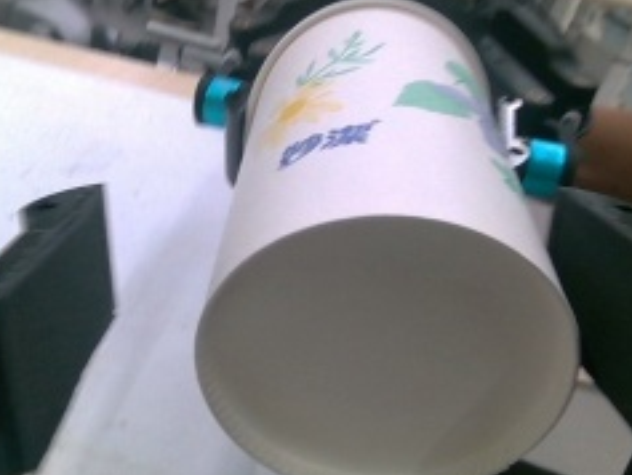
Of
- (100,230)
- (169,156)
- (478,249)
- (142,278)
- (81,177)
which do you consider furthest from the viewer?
(169,156)

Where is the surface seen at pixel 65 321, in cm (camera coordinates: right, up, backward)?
(-3.7, -1.2, -8.2)

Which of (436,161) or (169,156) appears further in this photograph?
(169,156)

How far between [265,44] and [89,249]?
0.124 meters

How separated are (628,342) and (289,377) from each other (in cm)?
4.7

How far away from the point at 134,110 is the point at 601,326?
0.429 m

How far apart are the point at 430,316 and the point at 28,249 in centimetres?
5.6

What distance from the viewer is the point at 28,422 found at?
0.237 ft

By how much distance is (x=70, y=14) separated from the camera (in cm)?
180.8

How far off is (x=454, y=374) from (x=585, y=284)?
0.027 meters

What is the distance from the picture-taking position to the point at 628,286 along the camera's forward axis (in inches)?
3.27

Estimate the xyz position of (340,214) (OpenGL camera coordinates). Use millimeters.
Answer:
(3, 3, -70)

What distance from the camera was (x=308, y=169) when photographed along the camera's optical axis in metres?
0.082

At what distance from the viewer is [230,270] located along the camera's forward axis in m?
0.074

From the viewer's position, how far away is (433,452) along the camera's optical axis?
0.087 meters

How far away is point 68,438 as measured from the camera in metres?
0.211

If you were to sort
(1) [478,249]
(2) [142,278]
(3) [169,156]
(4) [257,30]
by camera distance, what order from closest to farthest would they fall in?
(1) [478,249] → (4) [257,30] → (2) [142,278] → (3) [169,156]

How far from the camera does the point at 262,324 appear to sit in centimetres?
7.7

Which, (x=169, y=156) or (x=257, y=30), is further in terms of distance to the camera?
(x=169, y=156)

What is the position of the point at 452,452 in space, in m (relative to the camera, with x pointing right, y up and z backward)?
(0.019, -0.031, -0.086)

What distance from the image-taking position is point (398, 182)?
0.075 meters

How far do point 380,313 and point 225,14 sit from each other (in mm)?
2701

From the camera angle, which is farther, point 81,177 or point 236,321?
point 81,177
